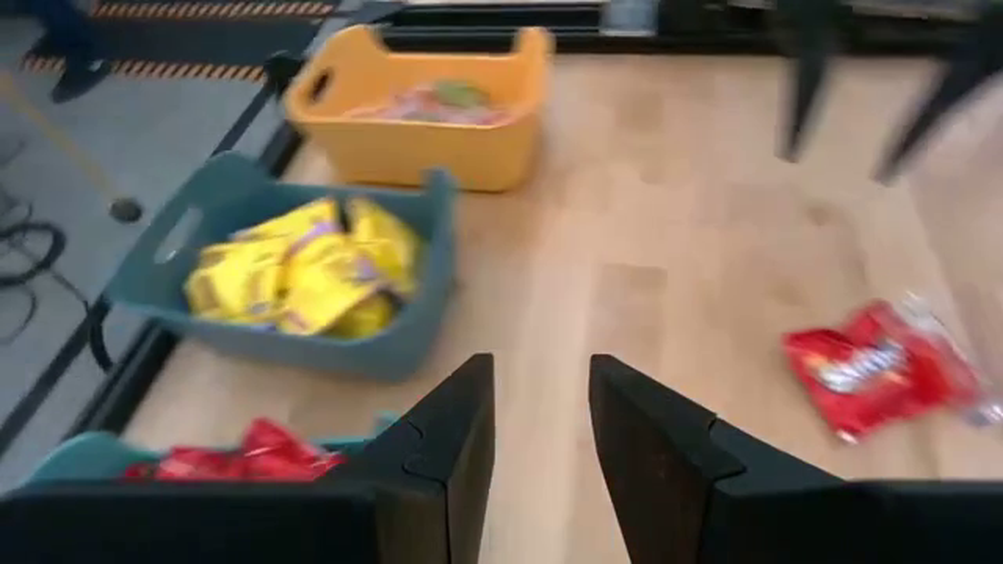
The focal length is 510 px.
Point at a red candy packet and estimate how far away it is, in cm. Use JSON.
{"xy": [883, 368], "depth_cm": 29.8}
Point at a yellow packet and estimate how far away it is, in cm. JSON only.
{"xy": [339, 282], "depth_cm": 34.3}
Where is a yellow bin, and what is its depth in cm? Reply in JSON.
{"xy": [381, 149], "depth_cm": 40.7}
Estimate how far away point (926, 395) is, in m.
0.288
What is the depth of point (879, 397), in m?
0.292
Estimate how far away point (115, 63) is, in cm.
235.7
